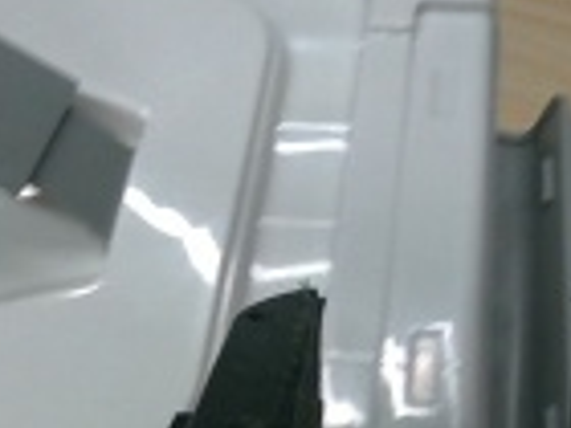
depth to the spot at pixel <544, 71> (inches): 13
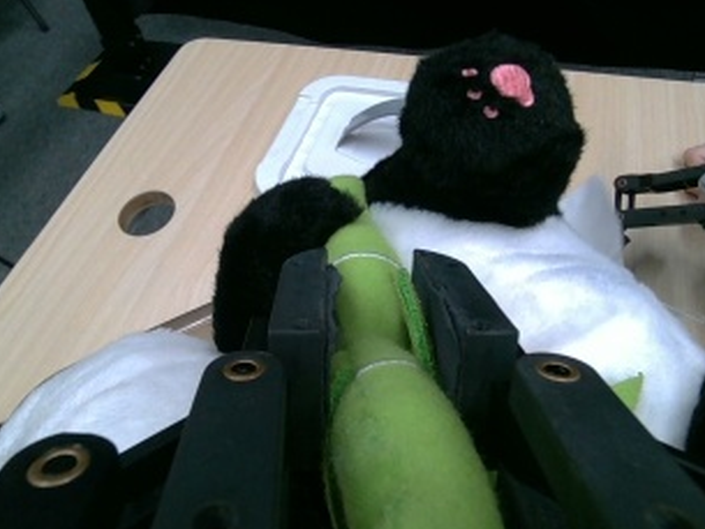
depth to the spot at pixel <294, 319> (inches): 3
